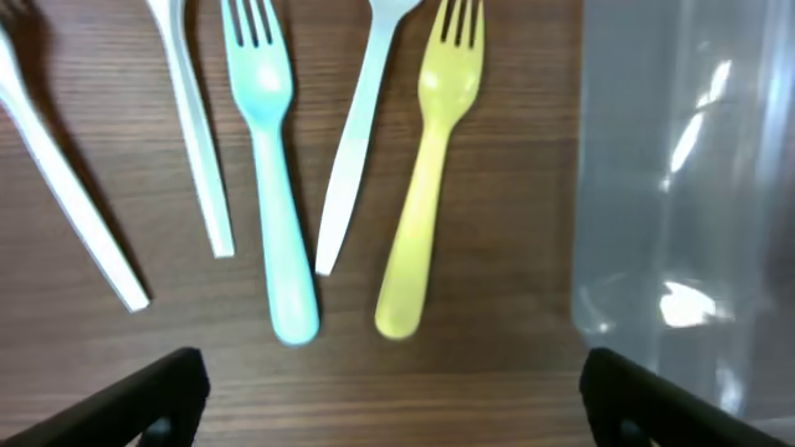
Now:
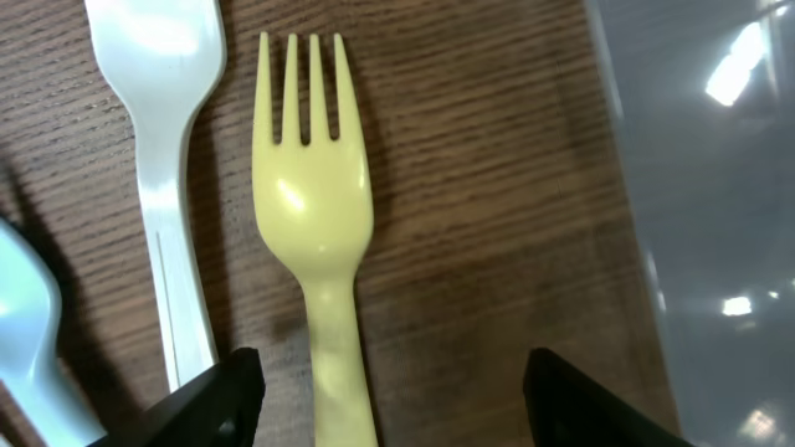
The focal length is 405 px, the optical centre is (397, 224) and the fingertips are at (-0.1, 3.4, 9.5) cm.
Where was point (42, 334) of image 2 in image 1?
[282, 108]
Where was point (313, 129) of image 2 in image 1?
[462, 41]
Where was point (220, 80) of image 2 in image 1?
[419, 3]
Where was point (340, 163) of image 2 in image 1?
[469, 62]
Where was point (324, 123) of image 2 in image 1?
[467, 39]
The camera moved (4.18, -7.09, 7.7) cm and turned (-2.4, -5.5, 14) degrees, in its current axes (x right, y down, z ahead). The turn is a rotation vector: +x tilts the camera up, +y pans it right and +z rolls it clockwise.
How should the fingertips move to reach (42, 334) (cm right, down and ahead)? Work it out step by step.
Same point in image 1: (282, 108)
Lens distortion: small
With the camera's turn undone = (282, 108) rotated by (2.4, 5.5, -14) degrees = (296, 119)
Disparity in x = 296 - 42 = 254 px
Pixels from centre = 296 - 397 = -101 px
Depth = (focal length * move right - pixels from centre * move ahead) / disparity = (405 * 4.18 - (-101) * 7.7) / 254 = (1692.9 - (-777.7)) / 254 = 2470.6 / 254 = 9.7 cm
Right of the camera ~ -8.7 cm
Down from the camera ~ 2.7 cm
From the fingertips = (right, down, depth) - fingertips = (-8.7, 2.7, 9.7) - (-0.1, 3.4, 9.5) = (-8.6, -0.7, 0.2) cm
Is that point where the fingertips would close? no
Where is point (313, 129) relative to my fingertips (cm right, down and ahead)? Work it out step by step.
Same point in image 1: (462, 41)
Lens distortion: small
With the camera's turn undone = (462, 41) rotated by (2.4, 5.5, -14) degrees = (454, 2)
Disparity in x = 454 - 313 = 141 px
Pixels from centre = 454 - 397 = 57 px
Depth = (focal length * move right - pixels from centre * move ahead) / disparity = (405 * 4.18 - 57 * 7.7) / 141 = (1692.9 - 438.9) / 141 = 1254 / 141 = 8.9 cm
Right of the camera = (x - centre x) * depth / focal length = (313 - 397) * 8.9 / 405 = -1.8 cm
Down from the camera = (y - centre y) * depth / focal length = (129 - 224) * 8.9 / 405 = -2.1 cm
From the fingertips = (right, down, depth) - fingertips = (-1.8, -2.1, 8.9) - (-0.1, 3.4, 9.5) = (-1.7, -5.5, -0.6) cm
Is that point where the fingertips would close? no
